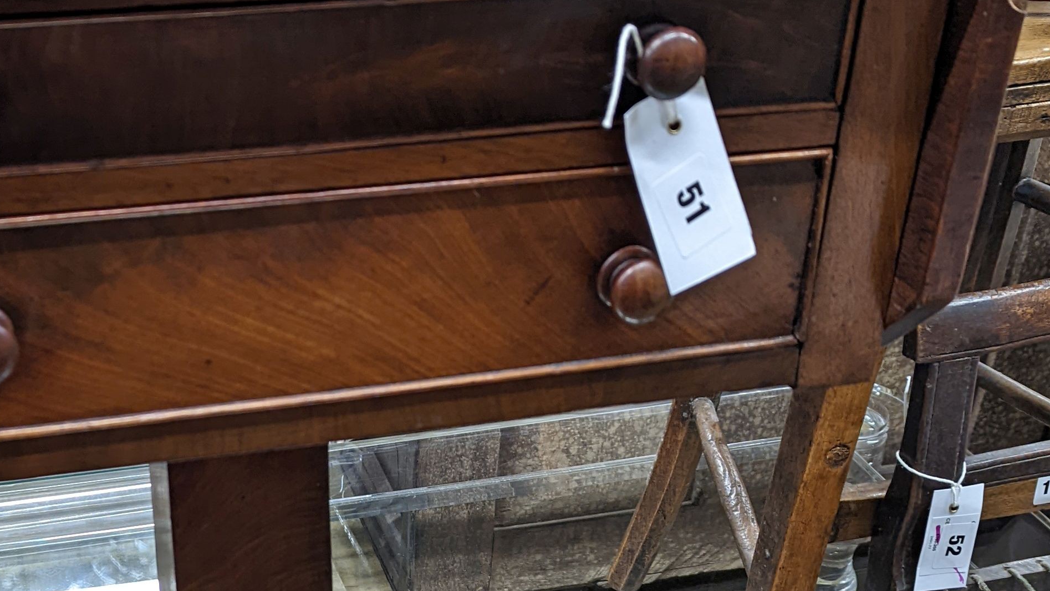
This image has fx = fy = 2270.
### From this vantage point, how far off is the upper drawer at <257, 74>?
Close to 83.3 cm.

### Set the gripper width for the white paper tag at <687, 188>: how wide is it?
Around 3.7 cm, I'd say.

